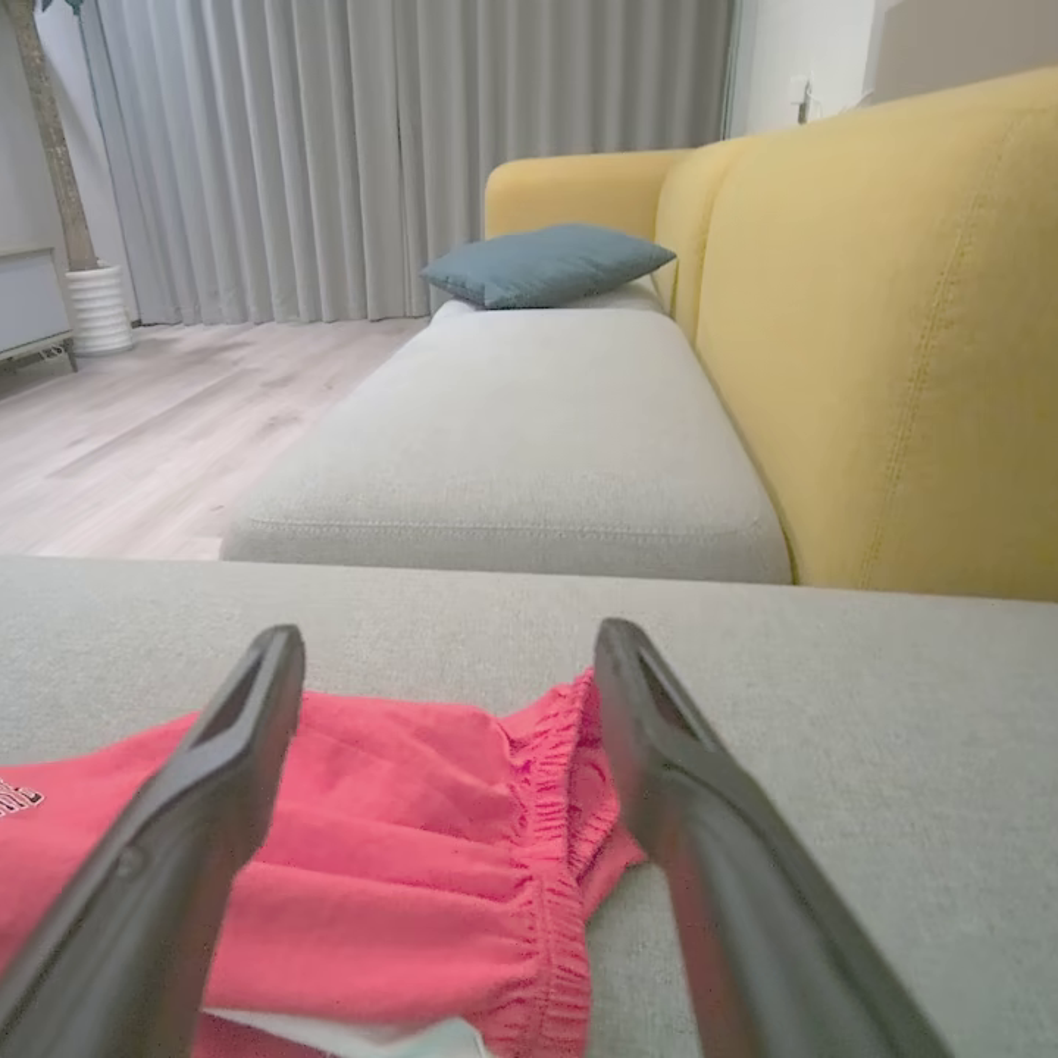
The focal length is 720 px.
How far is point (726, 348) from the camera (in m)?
1.10
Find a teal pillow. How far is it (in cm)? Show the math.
Pixel: (532, 269)
Endpoints: (440, 287), (660, 246)
Size in the image = √((660 − 440)² + (287 − 246)²) = 224 px
Real size ≈ 52.6 cm
Distance = focal length × real size / size in the image = 720 × 52.6 / 224 = 169.1 cm
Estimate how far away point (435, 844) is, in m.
0.23
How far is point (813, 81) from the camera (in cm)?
180.8
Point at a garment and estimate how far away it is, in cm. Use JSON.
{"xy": [447, 854], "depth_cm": 22.4}
